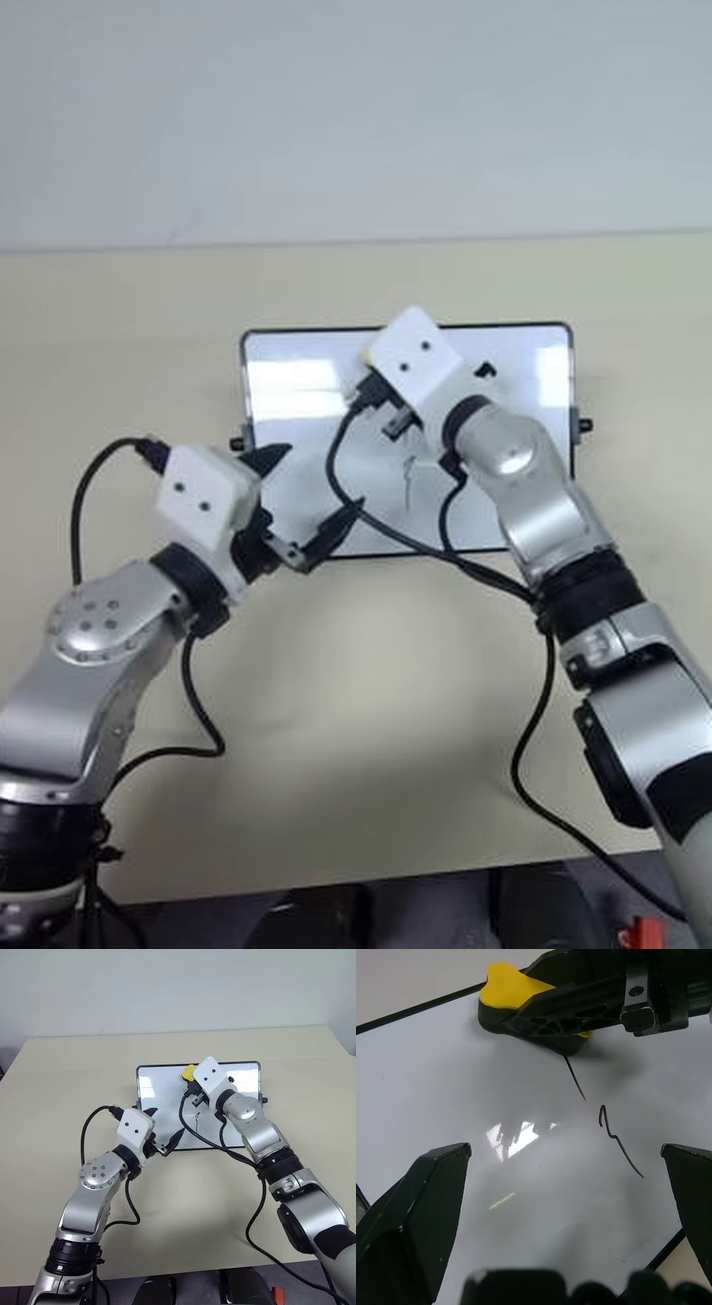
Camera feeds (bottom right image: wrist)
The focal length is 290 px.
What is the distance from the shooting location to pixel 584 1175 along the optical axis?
0.174 metres

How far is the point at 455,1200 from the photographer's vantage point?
0.292ft

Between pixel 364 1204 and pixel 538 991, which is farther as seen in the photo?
pixel 538 991

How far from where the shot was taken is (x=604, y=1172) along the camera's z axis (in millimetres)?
177

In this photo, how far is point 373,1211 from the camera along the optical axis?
6.4 centimetres

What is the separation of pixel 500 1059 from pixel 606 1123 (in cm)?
7.9

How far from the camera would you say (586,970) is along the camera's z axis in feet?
0.527

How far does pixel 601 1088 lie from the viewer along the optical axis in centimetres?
19.7

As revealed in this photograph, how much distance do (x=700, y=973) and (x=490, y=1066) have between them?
0.120 metres

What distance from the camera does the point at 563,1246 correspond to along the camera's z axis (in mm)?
157

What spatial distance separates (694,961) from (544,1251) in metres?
0.156

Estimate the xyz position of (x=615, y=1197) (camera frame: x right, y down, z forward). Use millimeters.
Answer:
(49, 42, 173)

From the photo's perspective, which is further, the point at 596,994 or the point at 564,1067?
the point at 564,1067

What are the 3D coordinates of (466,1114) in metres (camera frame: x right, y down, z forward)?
(-0.038, -0.007, 0.169)

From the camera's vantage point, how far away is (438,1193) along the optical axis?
74mm

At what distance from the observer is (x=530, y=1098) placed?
0.599 ft

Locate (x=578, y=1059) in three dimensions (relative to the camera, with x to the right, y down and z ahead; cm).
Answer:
(3.0, -4.6, 20.0)

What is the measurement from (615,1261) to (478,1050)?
0.486 feet

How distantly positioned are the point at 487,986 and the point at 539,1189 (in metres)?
0.122

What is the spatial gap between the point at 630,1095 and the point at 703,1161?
0.127m
